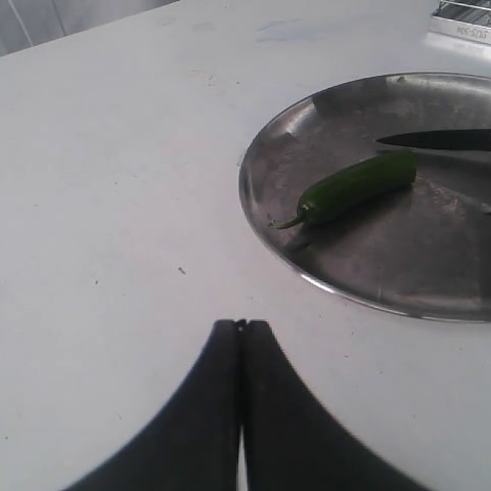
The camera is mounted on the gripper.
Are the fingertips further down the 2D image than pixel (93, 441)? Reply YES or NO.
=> NO.
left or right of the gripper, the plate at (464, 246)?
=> right
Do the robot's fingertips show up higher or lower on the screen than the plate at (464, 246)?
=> Lower.
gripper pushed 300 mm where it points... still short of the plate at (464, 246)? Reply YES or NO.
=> NO.
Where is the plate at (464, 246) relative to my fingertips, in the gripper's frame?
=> 138 mm to the right / 50 mm down / 183 mm forward.
